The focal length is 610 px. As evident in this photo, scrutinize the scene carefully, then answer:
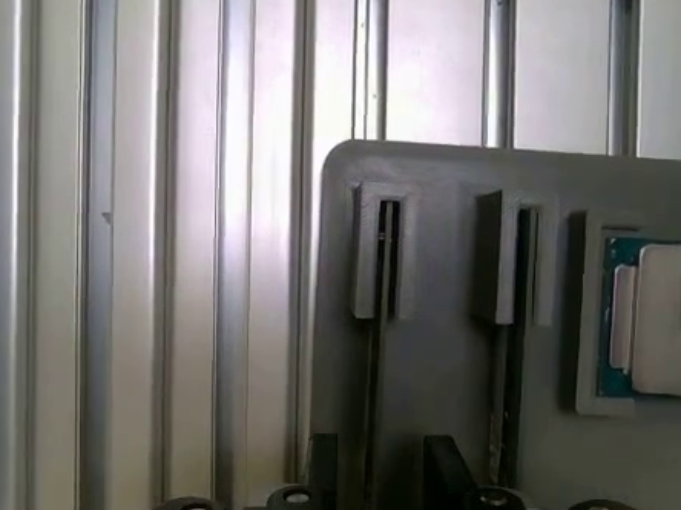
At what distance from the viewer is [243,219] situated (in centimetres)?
18.3

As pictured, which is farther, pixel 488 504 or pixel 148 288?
pixel 148 288

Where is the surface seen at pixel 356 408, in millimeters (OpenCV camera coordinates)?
(5, 45, 175)

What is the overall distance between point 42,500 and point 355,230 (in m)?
0.123

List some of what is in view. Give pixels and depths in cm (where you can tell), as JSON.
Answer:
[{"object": "grey holder", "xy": [439, 199], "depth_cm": 17.7}, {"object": "ram", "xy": [375, 356]}]

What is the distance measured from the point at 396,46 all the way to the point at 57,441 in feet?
0.513

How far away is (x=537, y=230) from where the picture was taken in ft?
0.509

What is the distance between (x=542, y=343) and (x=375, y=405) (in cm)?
5.3

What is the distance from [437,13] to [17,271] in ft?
0.486

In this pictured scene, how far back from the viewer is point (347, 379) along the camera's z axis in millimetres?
176

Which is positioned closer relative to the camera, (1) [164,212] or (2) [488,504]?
(2) [488,504]

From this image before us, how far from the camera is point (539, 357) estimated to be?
0.177 metres

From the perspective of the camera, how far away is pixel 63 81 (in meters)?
0.179

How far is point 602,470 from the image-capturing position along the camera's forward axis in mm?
178

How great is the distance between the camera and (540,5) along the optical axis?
7.39 inches

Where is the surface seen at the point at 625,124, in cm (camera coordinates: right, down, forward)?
(8.9, -4.1, 19.0)

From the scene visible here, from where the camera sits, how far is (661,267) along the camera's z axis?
0.166 meters
